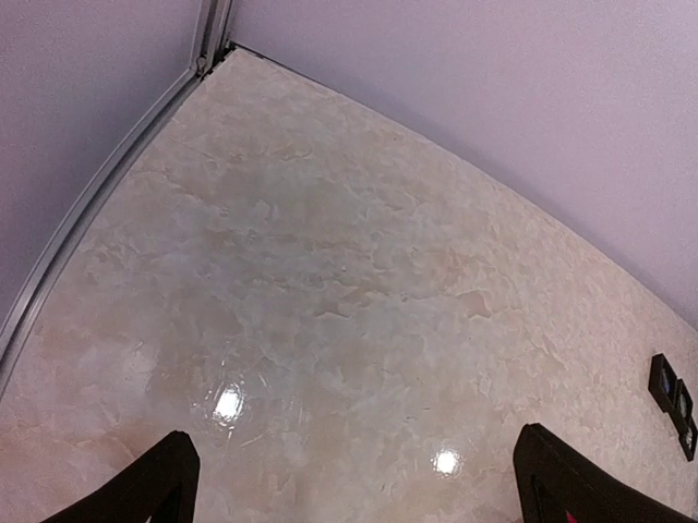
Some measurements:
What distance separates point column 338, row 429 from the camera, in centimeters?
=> 25.3 centimeters.
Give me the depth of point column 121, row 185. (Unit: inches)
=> 10.5 inches.
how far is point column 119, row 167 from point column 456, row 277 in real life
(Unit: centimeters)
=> 32.8 centimeters.
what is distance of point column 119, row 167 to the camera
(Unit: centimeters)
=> 28.9 centimeters.
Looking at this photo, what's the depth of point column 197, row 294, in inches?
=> 10.1 inches.
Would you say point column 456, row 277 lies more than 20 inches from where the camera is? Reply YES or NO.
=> NO.
